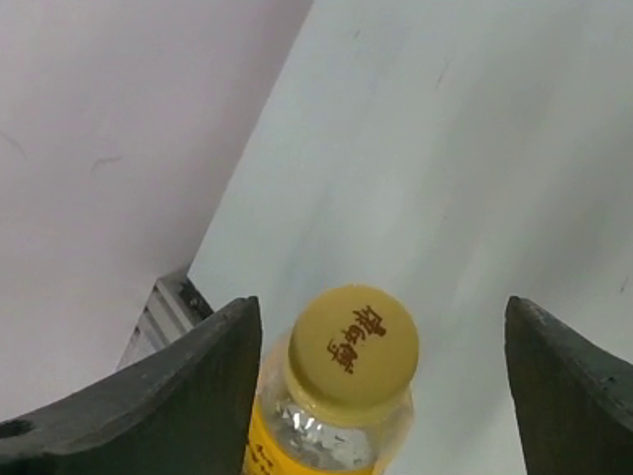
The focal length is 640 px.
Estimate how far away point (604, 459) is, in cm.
8.3
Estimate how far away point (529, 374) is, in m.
0.126
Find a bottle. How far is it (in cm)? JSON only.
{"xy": [334, 413], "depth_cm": 14.8}
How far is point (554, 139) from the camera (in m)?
0.434
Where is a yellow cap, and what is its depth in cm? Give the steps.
Location: (352, 361)
Endpoints: (320, 419), (383, 292)
Size in pixels = √((383 − 320)² + (419 − 292)²) = 142 px
Actual size ≈ 3.3 cm
Depth = focal length × actual size / size in pixels = 640 × 3.3 / 142 = 14.9 cm
